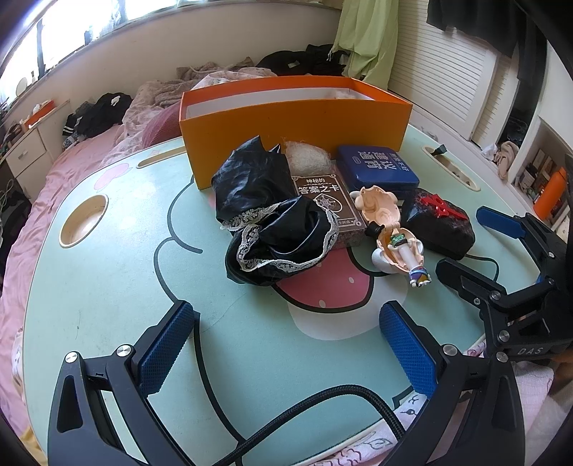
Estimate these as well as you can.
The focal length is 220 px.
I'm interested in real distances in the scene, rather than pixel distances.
### How far do you reckon point (353, 345) is from point (318, 130)? Tell me briefly.
approx 17.0 centimetres

### How far do you reckon point (333, 108) is from point (457, 318)? Tell me briefly.
approx 19.0 centimetres

### How far do you reckon point (287, 245) is from point (255, 170)? Tell me briefly.
approx 4.4 centimetres

### Point (318, 130) vs point (287, 245): how much deeper into the scene is the first? Tell me briefly.
by 6.6 centimetres

